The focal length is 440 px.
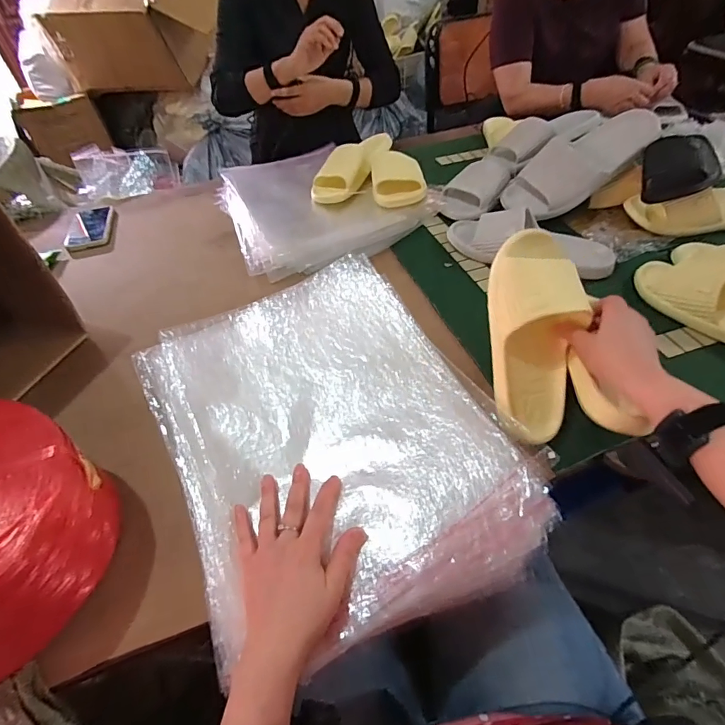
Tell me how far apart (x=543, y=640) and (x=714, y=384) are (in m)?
0.404

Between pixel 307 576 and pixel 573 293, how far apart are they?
40.7 centimetres

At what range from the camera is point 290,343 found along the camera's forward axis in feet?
1.904

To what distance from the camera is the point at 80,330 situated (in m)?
0.695

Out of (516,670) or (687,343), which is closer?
(516,670)

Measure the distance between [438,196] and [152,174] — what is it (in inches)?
31.78

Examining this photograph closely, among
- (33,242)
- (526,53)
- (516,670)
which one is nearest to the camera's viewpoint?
(516,670)

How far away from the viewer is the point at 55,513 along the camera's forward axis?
0.392 meters

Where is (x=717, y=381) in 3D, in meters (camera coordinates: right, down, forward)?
(0.480, 0.025, 0.590)

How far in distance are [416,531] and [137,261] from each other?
0.702 meters

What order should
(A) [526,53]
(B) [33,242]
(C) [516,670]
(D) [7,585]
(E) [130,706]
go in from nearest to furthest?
(D) [7,585] < (C) [516,670] < (E) [130,706] < (B) [33,242] < (A) [526,53]

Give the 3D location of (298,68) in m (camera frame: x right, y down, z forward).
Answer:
(-0.144, -0.661, 0.979)

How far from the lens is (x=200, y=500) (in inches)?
18.03

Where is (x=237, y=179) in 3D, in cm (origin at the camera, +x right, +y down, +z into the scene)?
(-29.7, -43.2, 103.2)

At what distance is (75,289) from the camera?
0.681 m

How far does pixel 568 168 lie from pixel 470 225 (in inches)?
8.22

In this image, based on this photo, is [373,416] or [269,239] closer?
[373,416]

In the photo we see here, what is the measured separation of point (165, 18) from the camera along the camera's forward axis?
220.3cm

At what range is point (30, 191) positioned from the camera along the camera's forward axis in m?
1.112

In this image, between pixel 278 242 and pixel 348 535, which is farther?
pixel 278 242

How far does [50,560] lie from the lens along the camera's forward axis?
39.6 centimetres

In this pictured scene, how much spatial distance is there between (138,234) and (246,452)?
0.674 metres

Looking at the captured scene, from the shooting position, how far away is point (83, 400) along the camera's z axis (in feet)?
2.102
